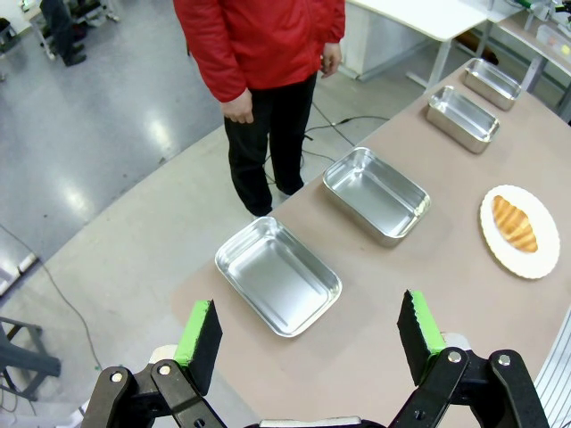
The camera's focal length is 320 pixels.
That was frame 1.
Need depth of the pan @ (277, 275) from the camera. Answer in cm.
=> 54.4 centimeters
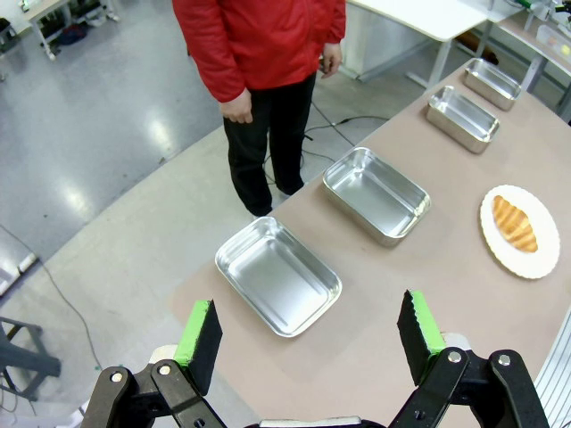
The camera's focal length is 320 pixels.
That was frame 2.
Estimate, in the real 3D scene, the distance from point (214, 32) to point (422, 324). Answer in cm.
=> 70.5 centimeters
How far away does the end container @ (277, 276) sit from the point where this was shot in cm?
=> 54.3 centimeters
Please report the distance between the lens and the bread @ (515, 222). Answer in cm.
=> 53.4 centimeters
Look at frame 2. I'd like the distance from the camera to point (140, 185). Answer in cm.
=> 175.8 centimeters
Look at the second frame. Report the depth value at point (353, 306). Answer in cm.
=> 51.2 centimeters
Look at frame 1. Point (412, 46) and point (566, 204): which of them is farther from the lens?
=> point (412, 46)
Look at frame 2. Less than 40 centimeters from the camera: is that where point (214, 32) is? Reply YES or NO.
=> NO
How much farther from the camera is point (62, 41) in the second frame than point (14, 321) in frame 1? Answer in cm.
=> 168.7 centimeters
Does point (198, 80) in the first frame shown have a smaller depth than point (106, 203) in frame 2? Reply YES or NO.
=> NO
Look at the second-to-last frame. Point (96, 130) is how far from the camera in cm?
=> 201.7 centimeters
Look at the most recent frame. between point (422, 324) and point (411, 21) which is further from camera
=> point (411, 21)
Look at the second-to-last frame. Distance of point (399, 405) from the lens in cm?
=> 42.4 centimeters
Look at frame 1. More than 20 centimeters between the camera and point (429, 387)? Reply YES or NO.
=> NO
